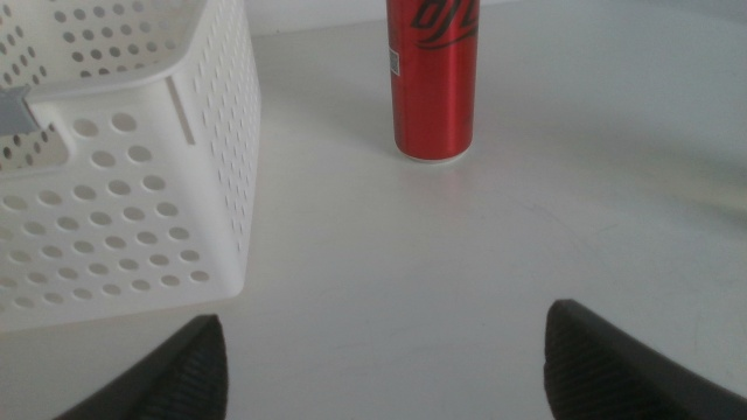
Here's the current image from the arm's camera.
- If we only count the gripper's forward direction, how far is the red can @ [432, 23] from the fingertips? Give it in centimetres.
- ~21.1 centimetres
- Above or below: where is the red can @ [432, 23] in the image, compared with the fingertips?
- above
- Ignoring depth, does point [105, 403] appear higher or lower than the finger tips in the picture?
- lower
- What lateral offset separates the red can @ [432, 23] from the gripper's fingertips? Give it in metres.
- right: 0.029 metres
